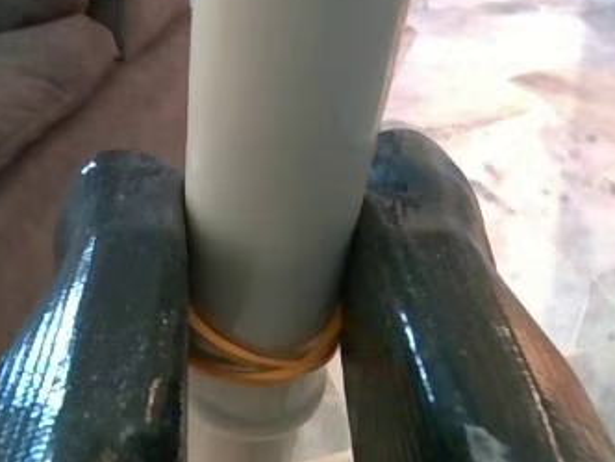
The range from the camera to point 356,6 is 7 centimetres.
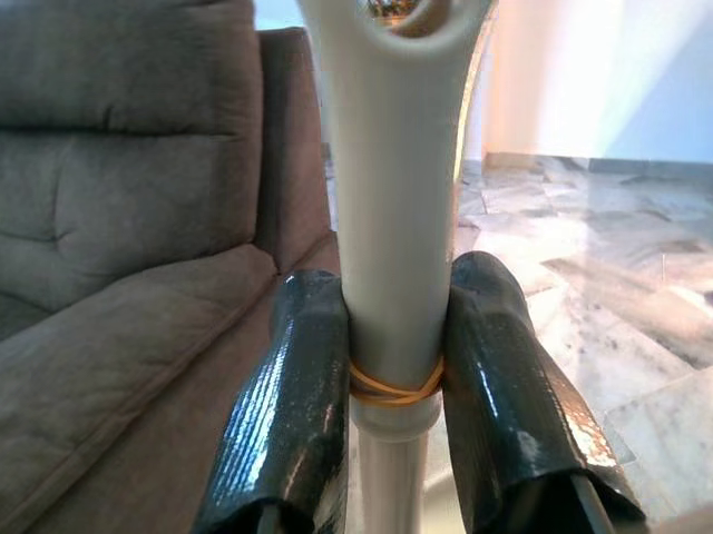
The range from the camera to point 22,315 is 81 centimetres.
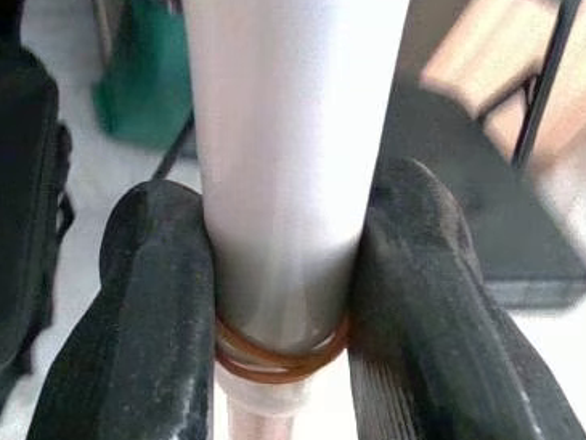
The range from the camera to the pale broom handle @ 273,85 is 7 centimetres.
